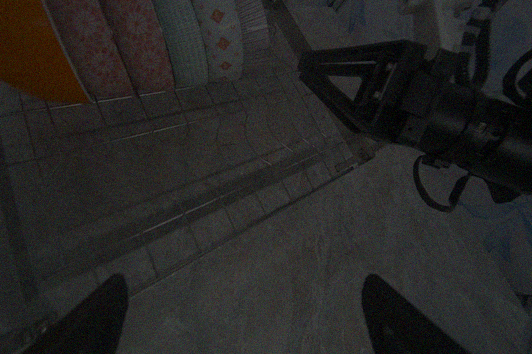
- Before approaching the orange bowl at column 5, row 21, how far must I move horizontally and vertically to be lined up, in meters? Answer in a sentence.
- Shift 0.145 m left and 0.085 m up.
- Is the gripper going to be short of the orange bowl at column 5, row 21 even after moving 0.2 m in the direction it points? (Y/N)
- N.
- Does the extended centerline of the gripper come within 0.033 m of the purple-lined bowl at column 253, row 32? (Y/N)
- N.
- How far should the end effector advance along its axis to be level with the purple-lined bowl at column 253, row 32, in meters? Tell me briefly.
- 0.211 m more.
